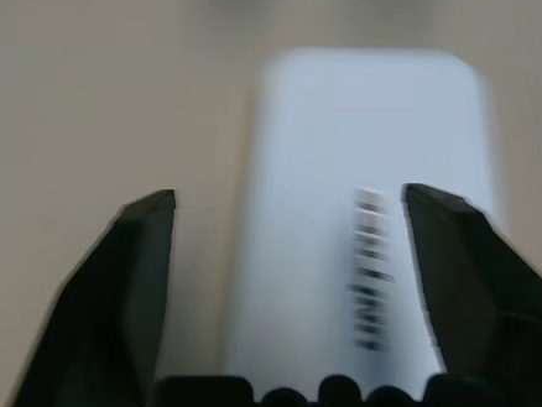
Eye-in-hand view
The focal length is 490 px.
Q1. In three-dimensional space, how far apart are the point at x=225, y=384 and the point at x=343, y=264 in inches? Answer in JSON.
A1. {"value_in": 5.1}

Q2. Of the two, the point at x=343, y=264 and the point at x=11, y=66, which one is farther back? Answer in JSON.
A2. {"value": "point at x=11, y=66"}

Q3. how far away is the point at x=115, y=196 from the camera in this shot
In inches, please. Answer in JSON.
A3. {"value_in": 8.4}

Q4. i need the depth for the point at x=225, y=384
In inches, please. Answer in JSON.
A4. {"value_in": 2.5}

